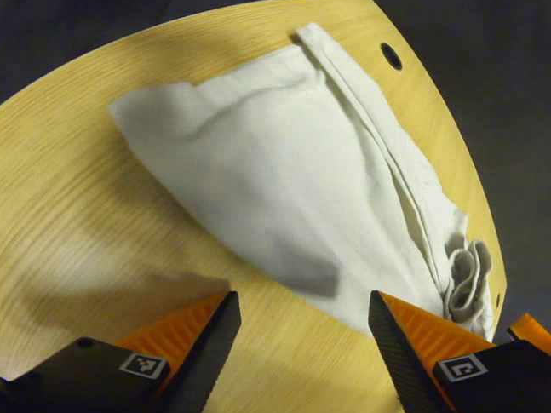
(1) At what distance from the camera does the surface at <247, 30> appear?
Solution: 0.170 m
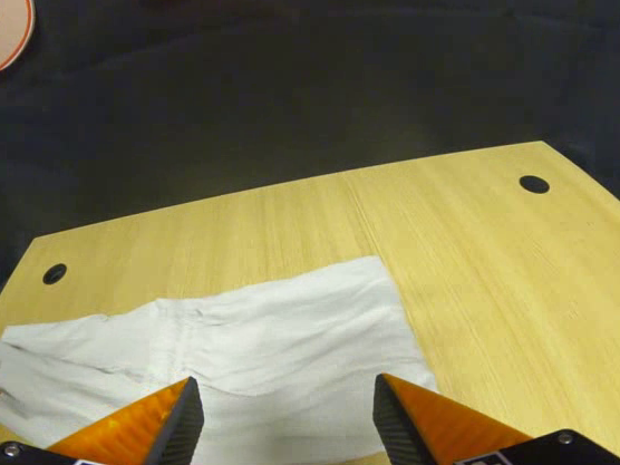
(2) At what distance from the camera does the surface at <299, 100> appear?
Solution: 0.500 m
